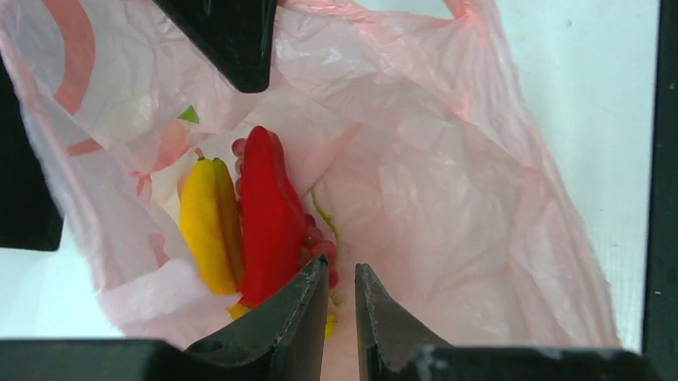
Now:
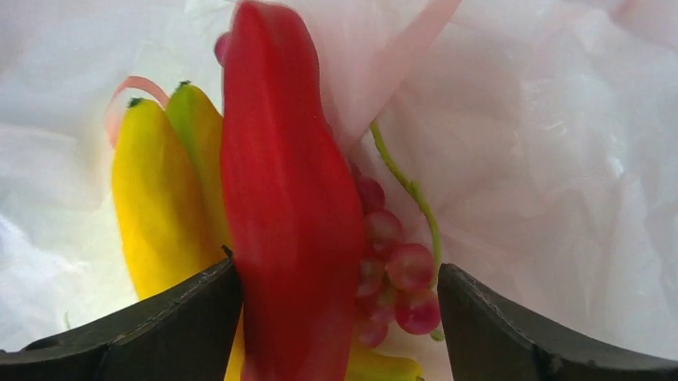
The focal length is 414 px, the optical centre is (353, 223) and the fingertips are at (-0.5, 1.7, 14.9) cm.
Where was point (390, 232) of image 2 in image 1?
[316, 236]
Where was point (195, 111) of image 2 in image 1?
[223, 171]
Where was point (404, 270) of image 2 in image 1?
[321, 252]
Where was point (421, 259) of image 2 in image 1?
[330, 247]
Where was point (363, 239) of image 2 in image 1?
[303, 237]
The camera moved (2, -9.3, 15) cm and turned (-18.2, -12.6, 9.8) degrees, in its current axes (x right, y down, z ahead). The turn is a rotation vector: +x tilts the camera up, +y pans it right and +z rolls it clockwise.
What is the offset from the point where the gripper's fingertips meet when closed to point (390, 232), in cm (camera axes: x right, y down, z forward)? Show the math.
In image 1: (316, 236)
Lens distortion: small
Corrected for the turn = (316, 236) rotated by (18.2, 12.6, -9.8) degrees = (399, 99)
Shift in y = 99 − 232 = -133 px
Pixels from centre = 99 − 223 = -124 px
Depth = (focal length × move down − pixels from centre × move ahead) / shift = (414 × (-9.3) − (-124) × 15) / (-133) = (-3850.2 − (-1860)) / (-133) = -1990.2 / (-133) = 15.0 cm
Right of the camera = (x − centre x) × depth / focal length = (390 − 353) × 15.0 / 414 = 1.3 cm
Down from the camera = (y − centre y) × depth / focal length = (232 − 223) × 15.0 / 414 = 0.3 cm
From the fingertips = (right, down, depth) − fingertips = (1.3, 0.3, 15.0) − (-0.5, 1.7, 14.9) = (1.8, -1.4, 0.1) cm
If I closed now, would that point be between the fingertips? maybe
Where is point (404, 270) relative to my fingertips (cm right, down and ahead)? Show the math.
In image 1: (321, 252)
Lens distortion: small
Corrected for the turn = (321, 252) rotated by (18.2, 12.6, -9.8) degrees = (407, 115)
Shift in y = 115 − 270 = -155 px
Pixels from centre = 115 − 223 = -108 px
Depth = (focal length × move down − pixels from centre × move ahead) / shift = (414 × (-9.3) − (-108) × 15) / (-155) = (-3850.2 − (-1620)) / (-155) = -2230.2 / (-155) = 14.4 cm
Right of the camera = (x − centre x) × depth / focal length = (404 − 353) × 14.4 / 414 = 1.8 cm
Down from the camera = (y − centre y) × depth / focal length = (270 − 223) × 14.4 / 414 = 1.6 cm
From the fingertips = (right, down, depth) − fingertips = (1.8, 1.6, 14.4) − (-0.5, 1.7, 14.9) = (2.3, -0.1, -0.5) cm
If I closed now, would that point be between the fingertips? maybe
